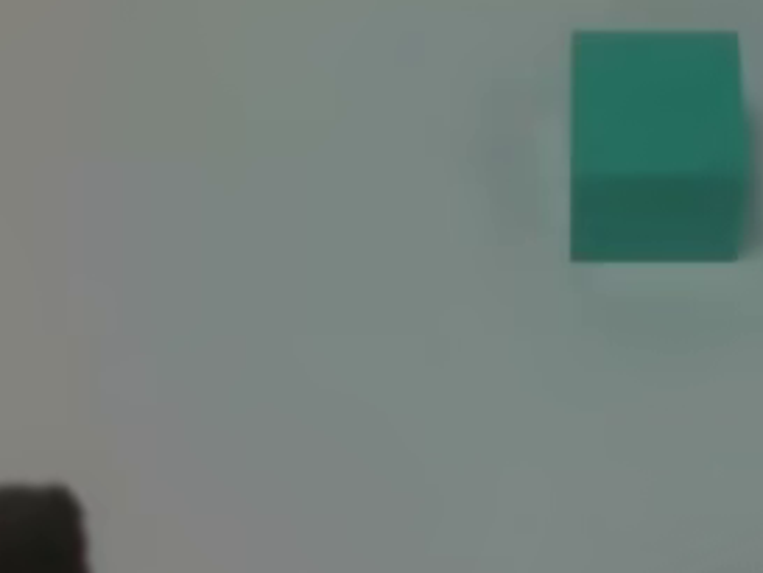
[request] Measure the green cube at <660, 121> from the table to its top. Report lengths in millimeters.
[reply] ~35 mm
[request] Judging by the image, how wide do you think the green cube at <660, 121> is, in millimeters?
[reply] ~40 mm
